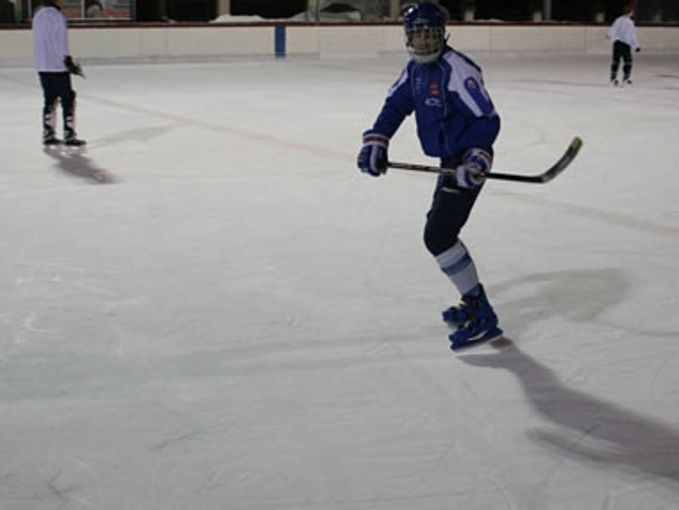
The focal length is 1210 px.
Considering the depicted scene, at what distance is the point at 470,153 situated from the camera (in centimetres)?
512

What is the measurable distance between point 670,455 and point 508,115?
11.1 meters

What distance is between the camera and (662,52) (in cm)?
3108

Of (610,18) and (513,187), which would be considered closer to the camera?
(513,187)

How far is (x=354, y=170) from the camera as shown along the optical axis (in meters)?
10.3

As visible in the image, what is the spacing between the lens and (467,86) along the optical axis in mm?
5135

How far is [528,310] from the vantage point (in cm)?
593

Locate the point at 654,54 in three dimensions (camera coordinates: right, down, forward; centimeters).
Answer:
(807, -513, 3023)

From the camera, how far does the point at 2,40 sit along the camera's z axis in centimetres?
2228

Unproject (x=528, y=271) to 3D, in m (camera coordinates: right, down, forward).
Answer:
(1.06, 0.09, 6.75)

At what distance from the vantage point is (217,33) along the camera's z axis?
24.9 metres

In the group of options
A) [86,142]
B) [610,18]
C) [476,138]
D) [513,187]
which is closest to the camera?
[476,138]

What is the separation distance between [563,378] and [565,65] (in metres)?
21.4

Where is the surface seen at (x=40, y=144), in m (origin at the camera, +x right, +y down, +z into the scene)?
(-2.89, -1.09, 12.14)

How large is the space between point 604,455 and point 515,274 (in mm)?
2679

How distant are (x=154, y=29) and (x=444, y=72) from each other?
19.7 metres

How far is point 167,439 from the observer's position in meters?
4.33

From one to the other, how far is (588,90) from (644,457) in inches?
609

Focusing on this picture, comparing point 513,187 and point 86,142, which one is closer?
point 513,187

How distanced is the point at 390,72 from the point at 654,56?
9.90 m

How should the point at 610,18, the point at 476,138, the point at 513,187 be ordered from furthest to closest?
the point at 610,18 > the point at 513,187 > the point at 476,138

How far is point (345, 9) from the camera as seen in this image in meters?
35.3
